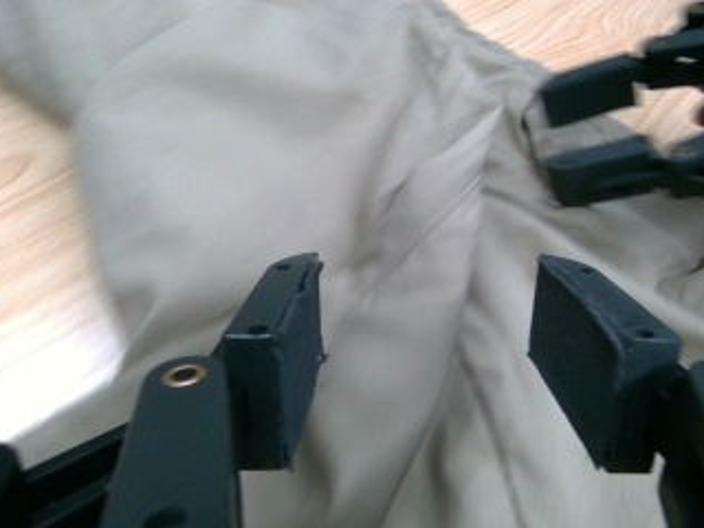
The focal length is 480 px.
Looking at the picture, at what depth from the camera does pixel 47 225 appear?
0.19 metres

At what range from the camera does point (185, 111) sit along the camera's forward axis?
0.23 m

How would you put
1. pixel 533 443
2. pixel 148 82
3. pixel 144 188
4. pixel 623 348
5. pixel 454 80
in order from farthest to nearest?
pixel 454 80 → pixel 148 82 → pixel 144 188 → pixel 533 443 → pixel 623 348

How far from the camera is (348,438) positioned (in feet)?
0.49

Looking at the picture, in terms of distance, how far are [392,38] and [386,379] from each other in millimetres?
196

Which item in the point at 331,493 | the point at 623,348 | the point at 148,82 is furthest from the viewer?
the point at 148,82

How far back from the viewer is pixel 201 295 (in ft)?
0.58

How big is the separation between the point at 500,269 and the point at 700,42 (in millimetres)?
115

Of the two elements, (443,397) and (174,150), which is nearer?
(443,397)

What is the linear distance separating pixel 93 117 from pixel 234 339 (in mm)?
186

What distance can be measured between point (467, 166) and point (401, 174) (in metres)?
0.03

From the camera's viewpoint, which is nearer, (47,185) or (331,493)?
(331,493)

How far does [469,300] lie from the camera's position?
192mm

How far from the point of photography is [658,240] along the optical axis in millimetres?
215

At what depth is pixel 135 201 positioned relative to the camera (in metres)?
0.19

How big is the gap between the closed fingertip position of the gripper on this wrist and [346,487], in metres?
0.07

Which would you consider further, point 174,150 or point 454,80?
point 454,80

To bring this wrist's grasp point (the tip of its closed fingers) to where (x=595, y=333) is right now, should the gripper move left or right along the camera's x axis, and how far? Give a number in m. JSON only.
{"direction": "right", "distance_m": 0.023}

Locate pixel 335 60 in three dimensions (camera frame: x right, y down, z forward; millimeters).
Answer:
(-8, -107, 252)

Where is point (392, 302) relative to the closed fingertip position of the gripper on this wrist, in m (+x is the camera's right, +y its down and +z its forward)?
(-0.001, 0.007, 0.071)

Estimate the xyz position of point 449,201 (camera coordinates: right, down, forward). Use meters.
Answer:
(0.044, -0.028, 0.211)

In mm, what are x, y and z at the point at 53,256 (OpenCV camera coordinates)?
(-110, -3, 183)

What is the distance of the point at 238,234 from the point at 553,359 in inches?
5.33

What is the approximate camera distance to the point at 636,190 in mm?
169

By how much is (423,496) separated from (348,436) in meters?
0.03

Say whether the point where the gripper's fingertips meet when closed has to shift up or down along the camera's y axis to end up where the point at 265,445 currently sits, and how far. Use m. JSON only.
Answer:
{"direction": "down", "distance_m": 0.022}

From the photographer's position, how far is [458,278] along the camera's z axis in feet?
0.63
